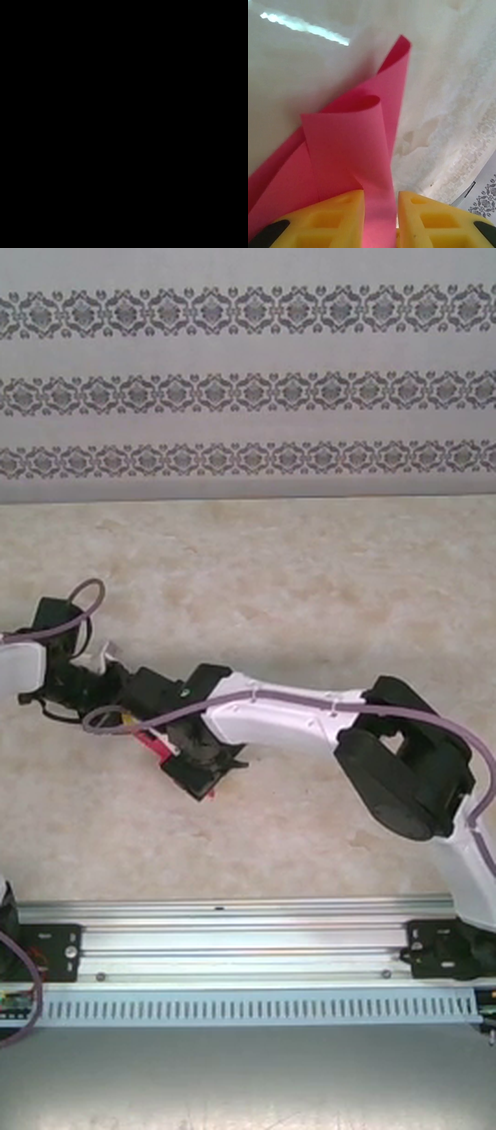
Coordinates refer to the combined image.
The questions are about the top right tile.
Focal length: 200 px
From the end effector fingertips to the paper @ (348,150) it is 0.034 m.
